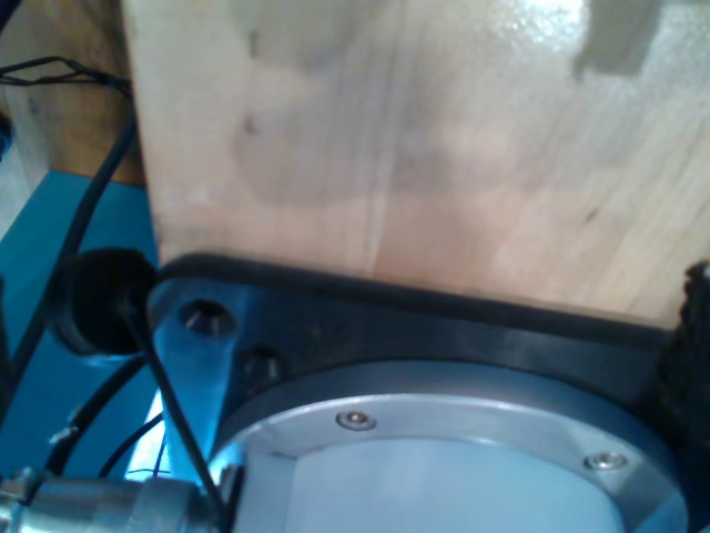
How far is it from the surface at (379, 182) over to the surface at (331, 144) (inches)?
About 0.4 inches
Estimate how far the surface at (407, 40) lies from the surface at (600, 96) in the physical scene. [inches]
About 1.2 inches
Which of the two, the surface at (407, 40) or the surface at (216, 505), is further from the camera?
The surface at (216, 505)
If you stretched a string from the surface at (578, 486) straight to the surface at (216, 505), how long would it be (inches)?
About 3.1 inches
